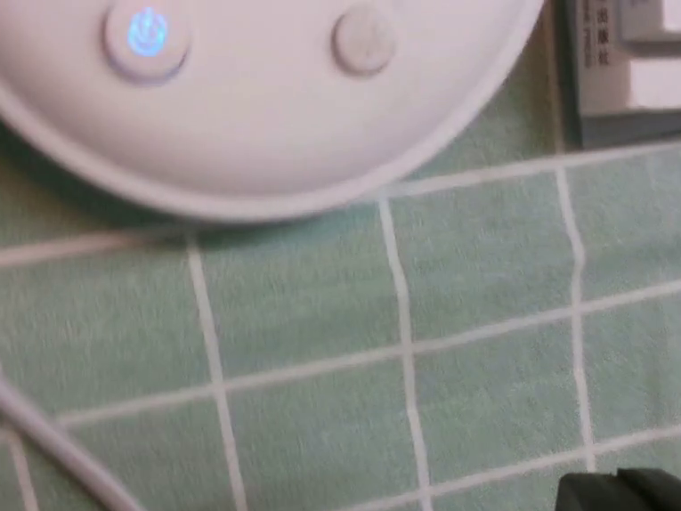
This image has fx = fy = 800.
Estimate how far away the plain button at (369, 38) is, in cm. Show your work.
Real span ≈ 1.3 cm
Endpoints: (334, 53), (391, 30)
Span in pixels = √((391 − 334)² + (53 − 30)²) = 61 px
Distance from the camera = focal length × real span / span in pixels = 800 × 1.3 / 61 = 17.0 cm
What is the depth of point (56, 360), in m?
0.19
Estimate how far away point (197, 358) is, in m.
0.20
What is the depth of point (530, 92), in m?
0.21
